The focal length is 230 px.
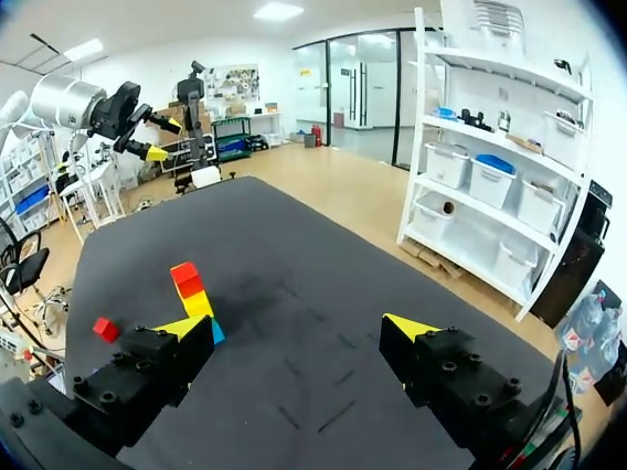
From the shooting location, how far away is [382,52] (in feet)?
8.242

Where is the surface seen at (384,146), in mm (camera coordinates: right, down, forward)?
(1108, -1373, 3319)

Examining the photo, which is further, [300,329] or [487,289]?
[487,289]

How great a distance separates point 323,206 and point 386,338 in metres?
2.136

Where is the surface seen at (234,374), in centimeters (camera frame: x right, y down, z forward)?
(-10.2, 18.4, 25.5)

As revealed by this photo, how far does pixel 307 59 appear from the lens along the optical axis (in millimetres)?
3520

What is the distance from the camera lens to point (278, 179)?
2825 mm

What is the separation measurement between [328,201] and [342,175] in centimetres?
74.7

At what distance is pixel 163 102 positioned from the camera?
2703mm

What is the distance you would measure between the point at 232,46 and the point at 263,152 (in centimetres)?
214.7

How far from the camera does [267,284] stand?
1.314 feet

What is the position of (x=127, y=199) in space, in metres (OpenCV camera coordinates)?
(-2.769, -0.545, 2.648)

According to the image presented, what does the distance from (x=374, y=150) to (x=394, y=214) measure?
184.1cm

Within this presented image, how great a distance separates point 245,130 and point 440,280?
12.898 feet

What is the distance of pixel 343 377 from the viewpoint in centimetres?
25.7

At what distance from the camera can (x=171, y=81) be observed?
260.4cm

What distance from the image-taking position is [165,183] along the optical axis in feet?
9.773

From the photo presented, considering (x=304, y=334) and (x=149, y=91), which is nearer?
(x=304, y=334)

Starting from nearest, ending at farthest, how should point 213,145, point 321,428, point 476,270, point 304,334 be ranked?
point 321,428, point 304,334, point 476,270, point 213,145

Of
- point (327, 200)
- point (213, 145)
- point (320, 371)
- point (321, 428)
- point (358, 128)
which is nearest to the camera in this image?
point (321, 428)

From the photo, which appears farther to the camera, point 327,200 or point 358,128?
point 358,128

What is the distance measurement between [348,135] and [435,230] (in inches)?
114.70

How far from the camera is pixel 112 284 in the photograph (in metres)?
0.364
